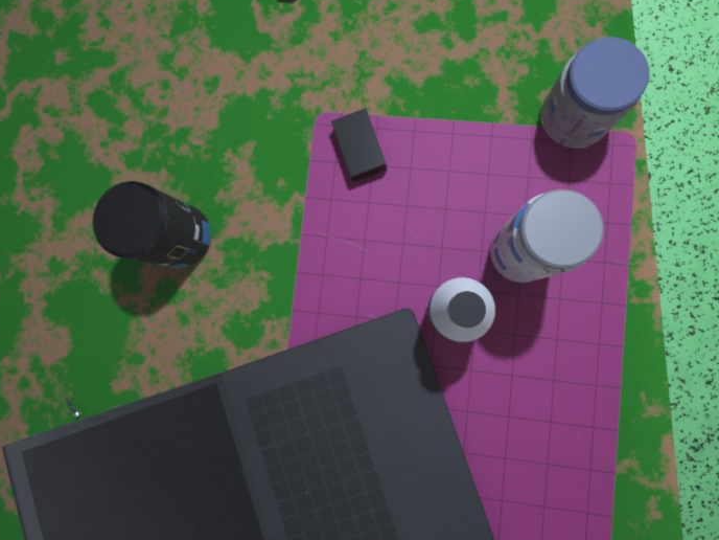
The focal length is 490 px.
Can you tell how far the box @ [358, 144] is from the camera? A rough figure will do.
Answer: Approx. 0.53 metres
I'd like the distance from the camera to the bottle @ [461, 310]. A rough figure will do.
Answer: Approx. 0.40 metres
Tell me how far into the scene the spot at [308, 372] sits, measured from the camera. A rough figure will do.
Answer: Approx. 0.53 metres
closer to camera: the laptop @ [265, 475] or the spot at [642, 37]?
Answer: The laptop @ [265, 475]
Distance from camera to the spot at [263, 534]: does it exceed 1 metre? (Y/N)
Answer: N
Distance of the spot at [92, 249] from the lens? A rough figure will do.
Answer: Approx. 0.58 metres
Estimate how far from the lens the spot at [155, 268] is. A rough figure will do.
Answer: Approx. 0.57 metres
